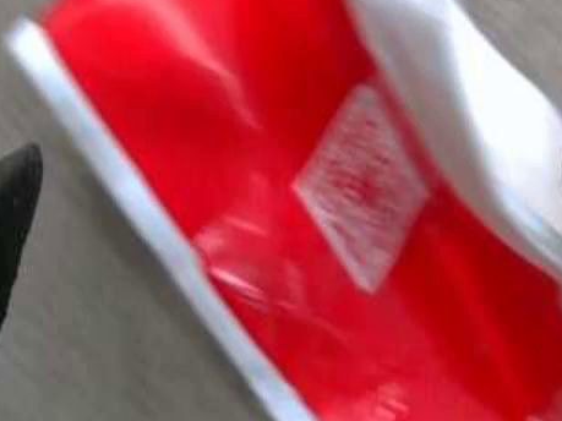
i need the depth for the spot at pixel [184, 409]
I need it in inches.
Around 6.6 in
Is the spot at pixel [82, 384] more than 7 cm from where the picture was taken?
Yes
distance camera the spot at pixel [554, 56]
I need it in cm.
Around 20.2 cm
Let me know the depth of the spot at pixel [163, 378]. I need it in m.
Around 0.166 m
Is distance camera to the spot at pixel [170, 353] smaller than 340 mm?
Yes
